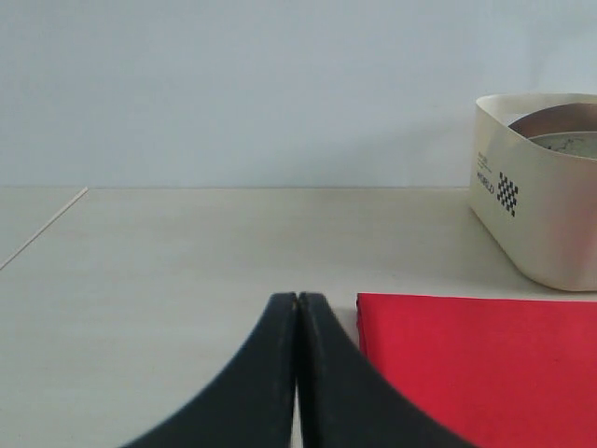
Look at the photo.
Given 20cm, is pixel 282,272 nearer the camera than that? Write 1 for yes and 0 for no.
0
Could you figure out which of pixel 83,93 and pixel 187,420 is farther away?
Pixel 83,93
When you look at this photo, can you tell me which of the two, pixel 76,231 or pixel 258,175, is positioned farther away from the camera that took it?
Pixel 258,175
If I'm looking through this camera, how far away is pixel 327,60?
Around 58.4cm
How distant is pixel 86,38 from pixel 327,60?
Around 30.8cm
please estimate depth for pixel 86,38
Around 58.8cm
